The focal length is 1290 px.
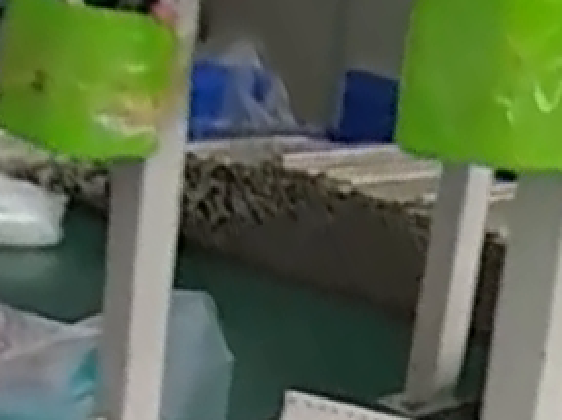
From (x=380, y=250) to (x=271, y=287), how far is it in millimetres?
128

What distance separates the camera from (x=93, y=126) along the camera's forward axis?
73.6 centimetres

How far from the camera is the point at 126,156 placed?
76.8 cm

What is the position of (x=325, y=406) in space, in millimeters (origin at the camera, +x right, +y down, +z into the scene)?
(34, 150, 980)

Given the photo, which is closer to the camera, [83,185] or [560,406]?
[560,406]

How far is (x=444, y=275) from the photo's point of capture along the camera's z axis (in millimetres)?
1054

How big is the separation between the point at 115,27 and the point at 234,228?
93.6 centimetres

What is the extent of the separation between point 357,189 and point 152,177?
698 mm

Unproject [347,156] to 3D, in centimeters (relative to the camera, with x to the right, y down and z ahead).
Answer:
(7.9, -6.3, 153.6)

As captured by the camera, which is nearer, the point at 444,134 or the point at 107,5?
the point at 444,134

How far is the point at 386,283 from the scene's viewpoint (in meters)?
1.43

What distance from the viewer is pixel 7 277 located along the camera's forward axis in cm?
150.8

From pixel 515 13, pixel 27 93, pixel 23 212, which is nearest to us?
pixel 515 13

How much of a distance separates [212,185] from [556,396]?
3.310ft

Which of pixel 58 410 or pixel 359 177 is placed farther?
pixel 359 177

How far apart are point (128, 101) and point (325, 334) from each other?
733 mm

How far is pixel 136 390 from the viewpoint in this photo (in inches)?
32.77

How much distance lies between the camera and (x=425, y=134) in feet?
1.75

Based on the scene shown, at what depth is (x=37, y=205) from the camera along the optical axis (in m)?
1.72

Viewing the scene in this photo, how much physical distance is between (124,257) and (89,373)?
0.10 m

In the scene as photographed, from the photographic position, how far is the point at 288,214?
1615 millimetres

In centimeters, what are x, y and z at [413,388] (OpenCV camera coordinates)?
(11.4, 15.4, 110.3)

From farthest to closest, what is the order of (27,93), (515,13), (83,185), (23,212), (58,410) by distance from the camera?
1. (83,185)
2. (23,212)
3. (58,410)
4. (27,93)
5. (515,13)
